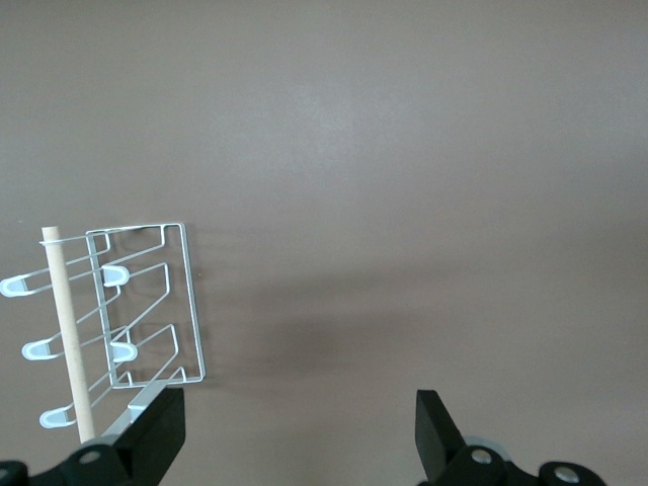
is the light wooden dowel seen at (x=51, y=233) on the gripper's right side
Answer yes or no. No.
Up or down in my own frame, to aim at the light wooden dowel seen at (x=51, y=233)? Up.
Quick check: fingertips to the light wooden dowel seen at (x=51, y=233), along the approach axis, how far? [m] 0.206 m.
